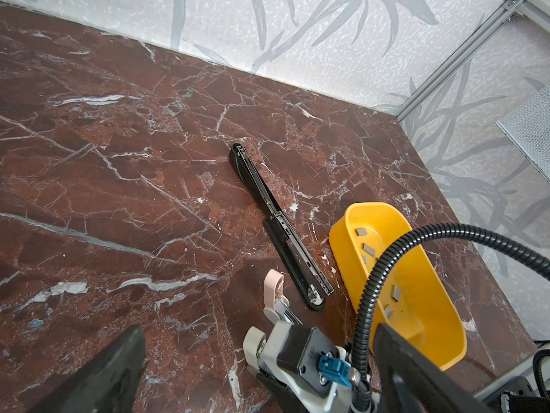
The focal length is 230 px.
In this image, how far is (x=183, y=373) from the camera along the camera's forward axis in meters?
0.247

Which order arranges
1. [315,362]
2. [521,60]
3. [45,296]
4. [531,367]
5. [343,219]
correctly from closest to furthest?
[315,362] < [45,296] < [343,219] < [531,367] < [521,60]

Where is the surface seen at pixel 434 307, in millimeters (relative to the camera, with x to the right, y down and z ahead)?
(276, 165, 426)

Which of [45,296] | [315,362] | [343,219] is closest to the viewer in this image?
[315,362]

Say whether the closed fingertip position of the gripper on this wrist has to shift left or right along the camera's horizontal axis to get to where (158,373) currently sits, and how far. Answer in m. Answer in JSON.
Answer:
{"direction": "left", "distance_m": 0.116}

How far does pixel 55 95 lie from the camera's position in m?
0.325

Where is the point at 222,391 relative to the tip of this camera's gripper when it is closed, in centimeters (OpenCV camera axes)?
(-5.2, 14.3, 16.2)

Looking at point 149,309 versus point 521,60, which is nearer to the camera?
point 149,309

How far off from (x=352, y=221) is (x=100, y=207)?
41.5cm

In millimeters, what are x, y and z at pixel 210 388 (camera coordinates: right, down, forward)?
(-72, 187, 252)

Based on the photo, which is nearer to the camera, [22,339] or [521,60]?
[22,339]

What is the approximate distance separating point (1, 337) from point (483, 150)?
3.428 feet

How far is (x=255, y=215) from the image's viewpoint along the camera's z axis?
1.274 feet

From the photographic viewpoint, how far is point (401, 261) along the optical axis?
18.45 inches

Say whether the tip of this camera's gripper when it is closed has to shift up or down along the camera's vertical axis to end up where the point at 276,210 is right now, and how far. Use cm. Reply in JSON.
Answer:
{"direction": "up", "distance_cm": 4.5}

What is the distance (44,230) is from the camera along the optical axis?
246 millimetres

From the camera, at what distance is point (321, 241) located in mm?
428

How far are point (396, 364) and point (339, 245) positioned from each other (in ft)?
1.091

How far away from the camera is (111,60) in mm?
405

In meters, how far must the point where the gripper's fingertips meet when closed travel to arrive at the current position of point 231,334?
0.222

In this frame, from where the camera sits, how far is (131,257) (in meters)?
0.274

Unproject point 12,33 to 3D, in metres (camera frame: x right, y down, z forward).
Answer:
(-0.421, -0.260, 0.339)

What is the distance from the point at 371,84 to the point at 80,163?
0.819 m

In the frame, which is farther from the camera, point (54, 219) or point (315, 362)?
point (54, 219)

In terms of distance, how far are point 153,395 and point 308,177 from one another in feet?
1.339

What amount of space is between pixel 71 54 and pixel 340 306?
600 millimetres

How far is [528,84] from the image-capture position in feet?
2.136
